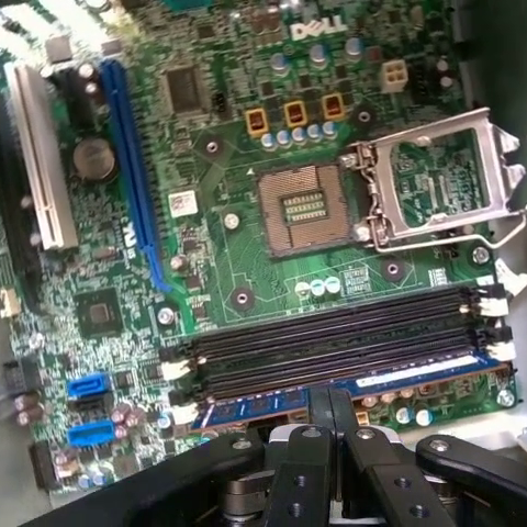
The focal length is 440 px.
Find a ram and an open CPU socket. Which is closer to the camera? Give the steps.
Ram: at (429, 377), depth ≈ 18.3 cm
Open CPU socket: at (303, 210), depth ≈ 21.1 cm
Depths: 18.3 < 21.1
Answer: ram
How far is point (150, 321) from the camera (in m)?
0.21
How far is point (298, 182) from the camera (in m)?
0.21
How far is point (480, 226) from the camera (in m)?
0.21
